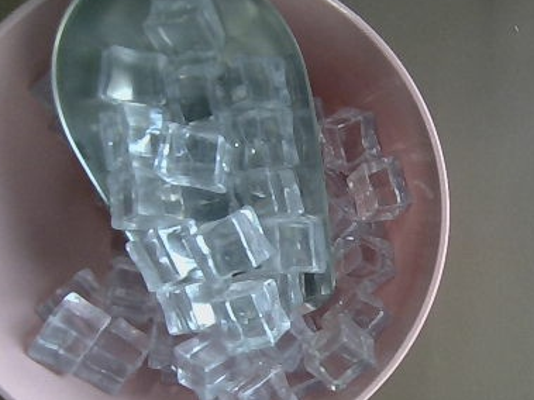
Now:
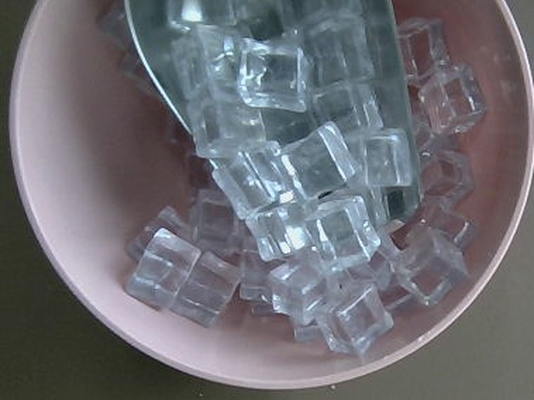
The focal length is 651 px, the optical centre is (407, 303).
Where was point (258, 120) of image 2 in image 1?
[178, 196]
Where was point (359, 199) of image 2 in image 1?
[271, 282]
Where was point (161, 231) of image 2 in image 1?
[71, 295]
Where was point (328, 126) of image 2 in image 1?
[245, 209]
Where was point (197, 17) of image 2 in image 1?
[127, 94]
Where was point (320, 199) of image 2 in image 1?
[234, 278]
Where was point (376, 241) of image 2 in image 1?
[286, 324]
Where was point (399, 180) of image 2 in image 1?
[314, 266]
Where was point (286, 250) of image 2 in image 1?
[193, 326]
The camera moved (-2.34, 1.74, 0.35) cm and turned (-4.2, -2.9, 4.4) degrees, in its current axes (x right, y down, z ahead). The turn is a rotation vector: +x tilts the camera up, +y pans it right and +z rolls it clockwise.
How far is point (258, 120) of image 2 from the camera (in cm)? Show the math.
Same point in image 1: (178, 196)
Lens distortion: small
Corrected for the turn = (178, 196) rotated by (4.2, 2.9, -4.4) degrees = (202, 165)
Shift in x = 202 - 258 = -56 px
Pixels from centre = 202 - 407 = -205 px
Depth = (focal length · move right - pixels from centre · move ahead) / shift = (651 · (-2.34) - (-205) · 0.35) / (-56) = (-1523.34 - (-71.75)) / (-56) = -1451.59 / (-56) = 25.9 cm
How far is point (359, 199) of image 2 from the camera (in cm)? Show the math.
Same point in image 1: (271, 282)
Lens distortion: small
Corrected for the turn = (271, 282) rotated by (4.2, 2.9, -4.4) degrees = (301, 244)
Shift in x = 301 - 359 = -58 px
Pixels from centre = 301 - 407 = -106 px
Depth = (focal length · move right - pixels from centre · move ahead) / shift = (651 · (-2.34) - (-106) · 0.35) / (-58) = (-1523.34 - (-37.1)) / (-58) = -1486.24 / (-58) = 25.6 cm
